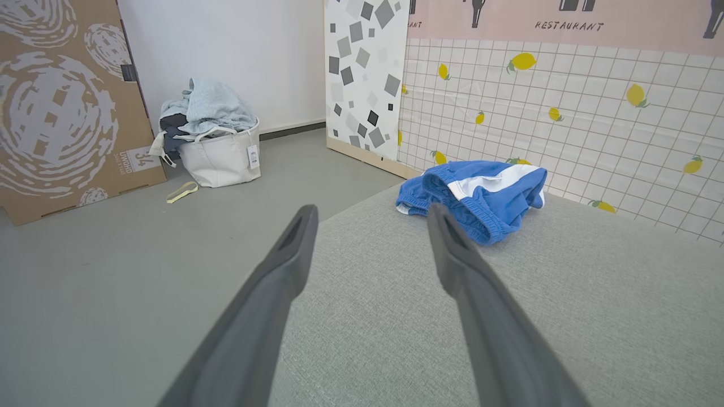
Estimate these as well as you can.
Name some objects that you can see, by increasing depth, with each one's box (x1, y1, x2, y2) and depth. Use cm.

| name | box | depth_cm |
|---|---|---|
| light blue towel | [396, 161, 547, 245] | 37.0 |
| dark blue cloth | [163, 127, 188, 154] | 116.1 |
| light blue towel | [160, 78, 257, 135] | 118.8 |
| white laundry basket | [178, 118, 261, 188] | 127.9 |
| yellow shoehorn | [166, 181, 199, 204] | 132.8 |

